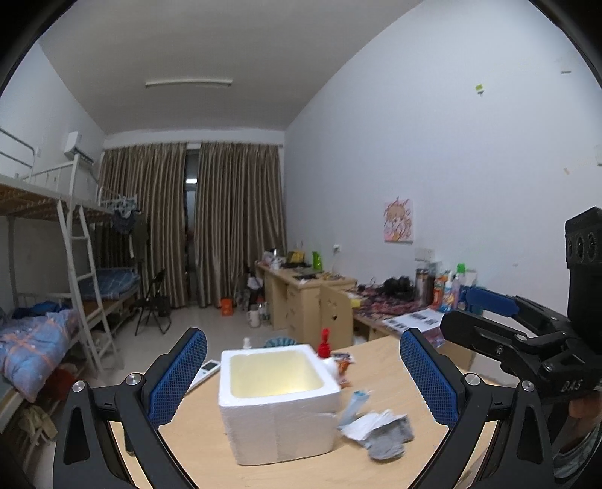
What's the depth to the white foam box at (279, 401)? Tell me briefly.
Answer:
About 277 millimeters from the camera.
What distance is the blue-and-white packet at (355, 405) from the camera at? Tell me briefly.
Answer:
It's 388 millimeters away.
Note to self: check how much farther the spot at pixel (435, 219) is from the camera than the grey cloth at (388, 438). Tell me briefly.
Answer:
Roughly 971 millimeters.
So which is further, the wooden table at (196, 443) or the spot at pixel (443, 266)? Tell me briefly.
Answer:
The spot at pixel (443, 266), by depth.
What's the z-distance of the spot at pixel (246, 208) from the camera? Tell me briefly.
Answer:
Roughly 3714 millimeters.
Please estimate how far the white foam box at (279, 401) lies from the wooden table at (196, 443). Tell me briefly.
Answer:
Around 238 millimeters.
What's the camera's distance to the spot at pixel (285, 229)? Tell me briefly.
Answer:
Roughly 3949 millimeters from the viewpoint.
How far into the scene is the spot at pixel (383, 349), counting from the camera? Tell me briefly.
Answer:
About 739 millimeters.
